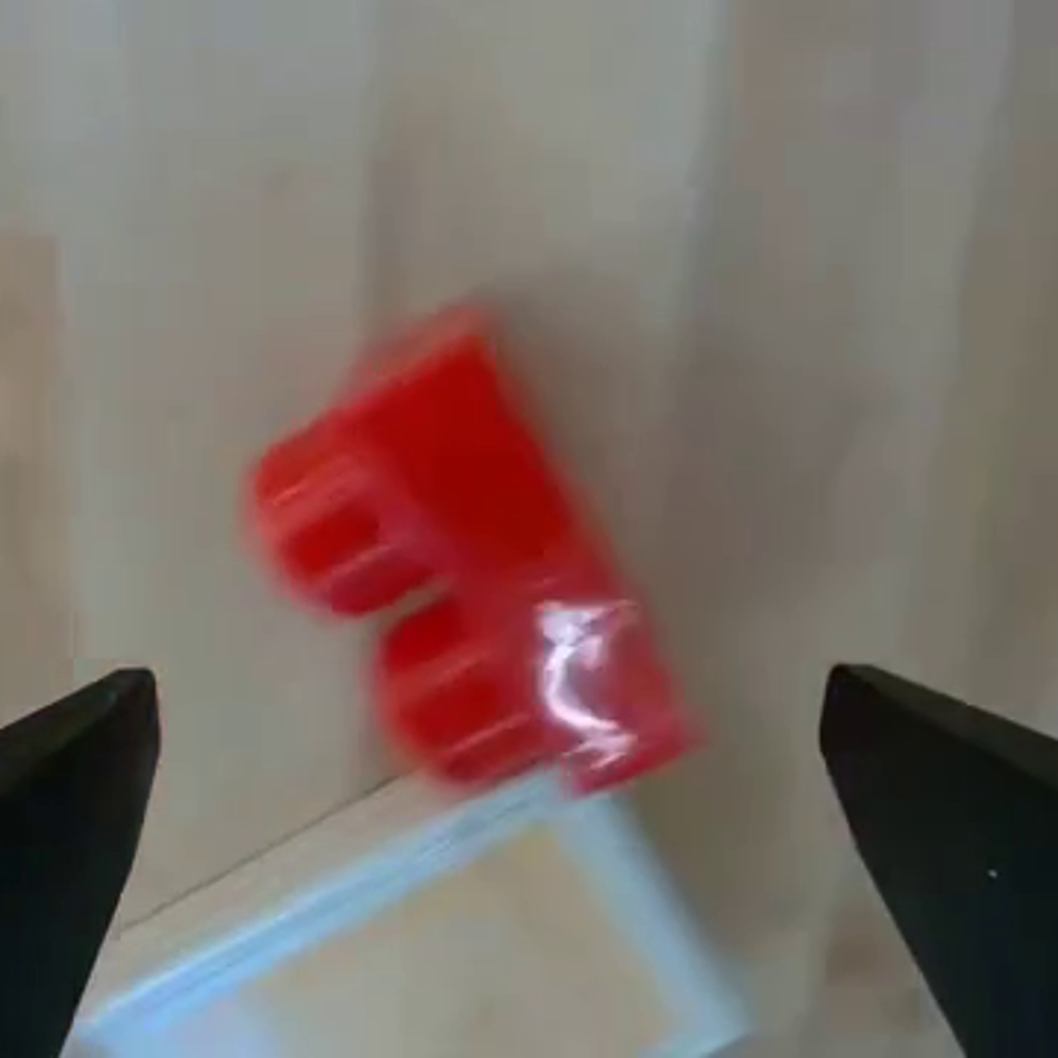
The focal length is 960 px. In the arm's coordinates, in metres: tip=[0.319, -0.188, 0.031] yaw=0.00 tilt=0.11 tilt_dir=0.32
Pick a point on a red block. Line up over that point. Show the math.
Red block: at (462, 601)
Going straight down, the gripper lands at: (476, 648)
Offset right in the image ≈ -0.002 m
Offset up in the image ≈ 0.007 m
Image right, in the arm's axes = (cos(yaw), sin(yaw)) = (cos(0.00), sin(0.00)) = (1.000, 0.000)
Image up, in the arm's axes = (-sin(yaw), cos(yaw)) = (0.000, 1.000)
Move = offset right × image right + offset up × image up = -0.002 × (1.000, 0.000) + 0.007 × (0.000, 1.000) = (-0.002, 0.007) m
Target = tip + move = (0.319, -0.188) + (-0.002, 0.007) = (0.317, -0.181) m
Distance to move = √((-0.002)² + 0.007²) = 0.007 m
Already lined up (within 0.02 m)? 0.007 < 0.02, so yes
